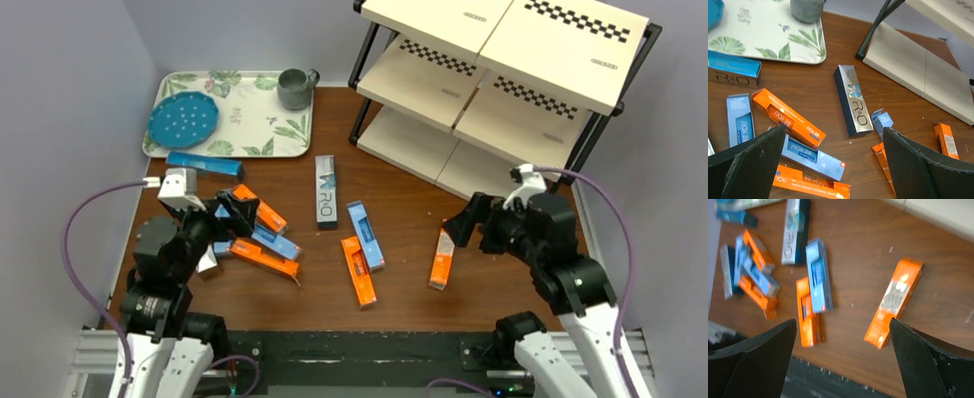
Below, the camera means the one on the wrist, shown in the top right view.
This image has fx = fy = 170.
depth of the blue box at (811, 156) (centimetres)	33
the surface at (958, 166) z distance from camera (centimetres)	6
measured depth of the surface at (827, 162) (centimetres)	33
